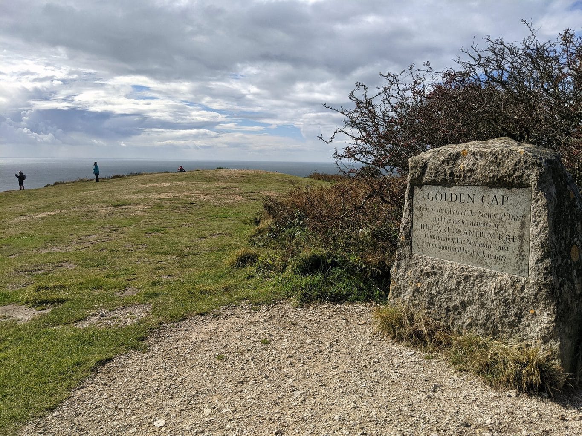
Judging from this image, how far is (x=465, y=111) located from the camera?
21.9 feet

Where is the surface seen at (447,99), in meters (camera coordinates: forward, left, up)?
(6.92, -2.81, 2.14)

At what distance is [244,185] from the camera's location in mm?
27156

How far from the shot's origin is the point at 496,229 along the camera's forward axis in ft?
14.0

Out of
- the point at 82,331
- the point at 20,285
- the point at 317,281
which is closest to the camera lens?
the point at 82,331

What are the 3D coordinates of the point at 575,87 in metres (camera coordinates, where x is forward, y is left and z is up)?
(6.15, -4.56, 2.10)

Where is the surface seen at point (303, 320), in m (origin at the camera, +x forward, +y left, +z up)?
(5.64, -0.18, -1.51)

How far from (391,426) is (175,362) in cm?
261

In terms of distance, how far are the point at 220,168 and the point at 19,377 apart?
36946 mm

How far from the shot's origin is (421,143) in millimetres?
6996

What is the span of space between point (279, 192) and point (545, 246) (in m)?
19.5

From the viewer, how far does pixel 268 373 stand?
170 inches

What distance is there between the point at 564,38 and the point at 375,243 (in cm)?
476

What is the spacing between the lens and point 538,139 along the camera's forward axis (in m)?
6.29

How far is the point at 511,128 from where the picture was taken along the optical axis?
21.2 ft

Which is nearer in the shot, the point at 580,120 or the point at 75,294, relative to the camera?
the point at 580,120

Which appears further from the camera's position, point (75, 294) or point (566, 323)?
point (75, 294)

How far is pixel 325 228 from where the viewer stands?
8.36 meters

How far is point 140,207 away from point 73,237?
19.5ft

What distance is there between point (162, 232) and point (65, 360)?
8.82m

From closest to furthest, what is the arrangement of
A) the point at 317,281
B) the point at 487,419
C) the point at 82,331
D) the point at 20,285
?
1. the point at 487,419
2. the point at 82,331
3. the point at 317,281
4. the point at 20,285

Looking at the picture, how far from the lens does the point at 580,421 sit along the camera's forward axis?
130 inches

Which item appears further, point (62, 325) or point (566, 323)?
point (62, 325)
